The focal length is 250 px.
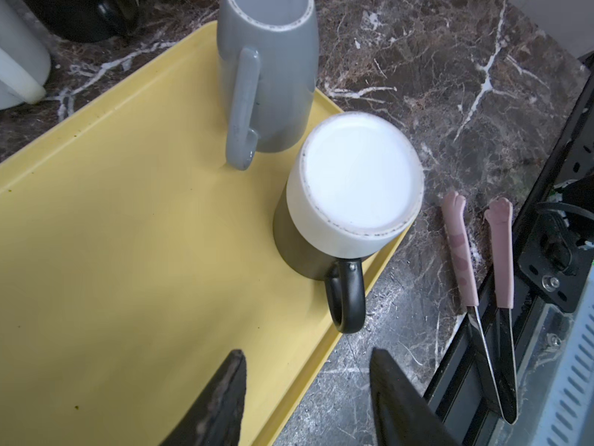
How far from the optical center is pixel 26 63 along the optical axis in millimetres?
205

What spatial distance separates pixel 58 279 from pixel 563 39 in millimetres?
714

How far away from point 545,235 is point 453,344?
0.145 meters

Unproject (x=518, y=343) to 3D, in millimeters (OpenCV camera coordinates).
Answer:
(204, 103, 219)

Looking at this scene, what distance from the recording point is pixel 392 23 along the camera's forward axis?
0.307 meters

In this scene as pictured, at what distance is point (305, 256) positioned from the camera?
171mm

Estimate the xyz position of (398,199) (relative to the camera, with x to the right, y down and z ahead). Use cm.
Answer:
(5.2, -1.1, 12.6)

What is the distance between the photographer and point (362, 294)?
15.1cm

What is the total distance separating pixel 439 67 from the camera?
0.980ft

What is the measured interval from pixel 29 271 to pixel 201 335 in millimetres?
128

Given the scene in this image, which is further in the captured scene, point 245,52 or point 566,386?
point 566,386

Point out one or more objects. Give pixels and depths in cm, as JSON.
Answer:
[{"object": "black handle", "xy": [354, 297], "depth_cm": 15.0}]

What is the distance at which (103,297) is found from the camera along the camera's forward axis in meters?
0.189

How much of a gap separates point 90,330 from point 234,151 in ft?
0.513

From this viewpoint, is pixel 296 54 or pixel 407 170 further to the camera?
pixel 296 54

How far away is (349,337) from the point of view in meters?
0.205

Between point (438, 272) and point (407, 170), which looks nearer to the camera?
point (407, 170)

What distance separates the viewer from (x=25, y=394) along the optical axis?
0.554 feet
